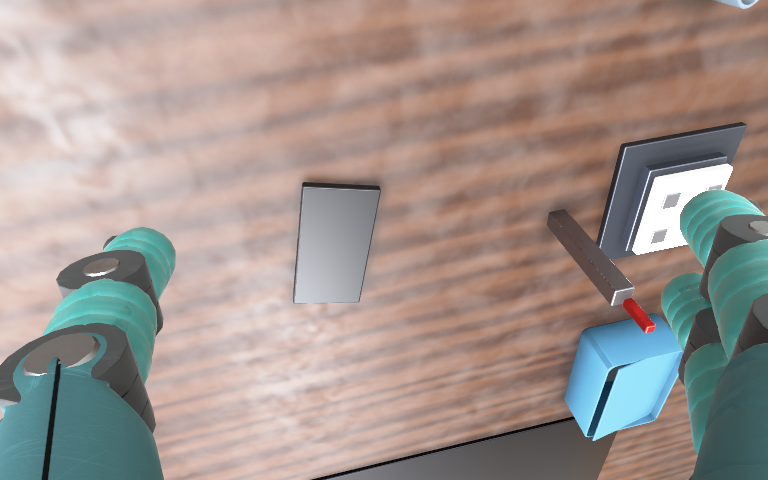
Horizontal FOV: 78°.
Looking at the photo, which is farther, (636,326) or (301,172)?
(636,326)

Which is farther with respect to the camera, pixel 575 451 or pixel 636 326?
pixel 575 451

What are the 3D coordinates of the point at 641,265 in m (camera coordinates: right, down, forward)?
(0.334, 0.033, 0.613)

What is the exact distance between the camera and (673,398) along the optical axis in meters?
0.86

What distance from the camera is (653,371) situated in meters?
0.65

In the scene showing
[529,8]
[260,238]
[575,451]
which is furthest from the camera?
[575,451]

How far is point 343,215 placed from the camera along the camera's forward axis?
0.46 m

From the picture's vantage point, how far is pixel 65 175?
0.40m

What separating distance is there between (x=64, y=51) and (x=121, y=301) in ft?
1.10

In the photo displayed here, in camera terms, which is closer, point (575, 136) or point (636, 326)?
point (575, 136)

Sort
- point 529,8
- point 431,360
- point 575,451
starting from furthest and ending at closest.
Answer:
point 575,451
point 431,360
point 529,8

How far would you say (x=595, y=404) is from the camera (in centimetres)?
67.1

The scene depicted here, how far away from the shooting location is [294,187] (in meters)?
0.44

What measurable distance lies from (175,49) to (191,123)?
5.9cm

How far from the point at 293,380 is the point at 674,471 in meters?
0.97

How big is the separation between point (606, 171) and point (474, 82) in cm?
19.4

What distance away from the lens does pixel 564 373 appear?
0.73m

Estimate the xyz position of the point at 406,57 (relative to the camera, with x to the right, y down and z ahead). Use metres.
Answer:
(0.019, -0.151, 0.391)

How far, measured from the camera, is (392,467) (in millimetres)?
792

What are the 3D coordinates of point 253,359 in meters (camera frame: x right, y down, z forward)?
(-0.159, 0.146, 0.576)

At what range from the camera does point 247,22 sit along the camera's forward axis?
0.35 m

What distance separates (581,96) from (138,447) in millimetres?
468

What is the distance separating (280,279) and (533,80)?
319 millimetres
